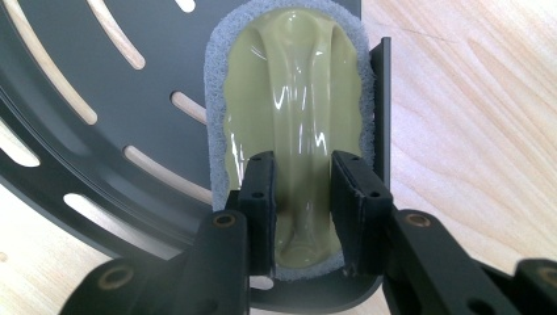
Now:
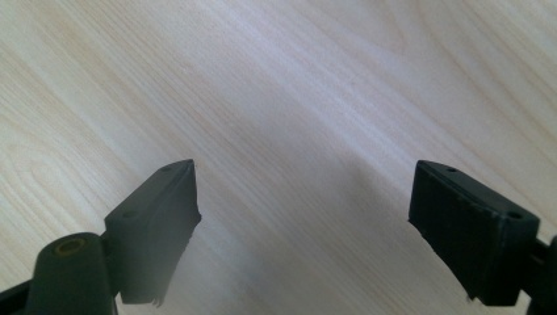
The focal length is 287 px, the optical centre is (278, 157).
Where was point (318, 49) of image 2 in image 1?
out of view
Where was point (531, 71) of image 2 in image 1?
out of view
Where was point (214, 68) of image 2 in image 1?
out of view
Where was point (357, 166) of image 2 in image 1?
out of view
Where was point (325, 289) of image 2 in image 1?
out of view
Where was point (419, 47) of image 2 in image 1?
out of view
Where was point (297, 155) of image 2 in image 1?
out of view
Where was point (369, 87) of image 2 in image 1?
out of view
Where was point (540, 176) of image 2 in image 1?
out of view
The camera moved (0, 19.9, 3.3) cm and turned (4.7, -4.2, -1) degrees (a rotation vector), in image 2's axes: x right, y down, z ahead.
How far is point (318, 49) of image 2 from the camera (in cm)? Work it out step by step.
Same point in image 1: out of view, so can't triangulate
Estimated depth: about 13.4 cm
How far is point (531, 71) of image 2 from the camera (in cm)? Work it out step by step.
Same point in image 1: out of view, so can't triangulate
Estimated depth: about 13.0 cm
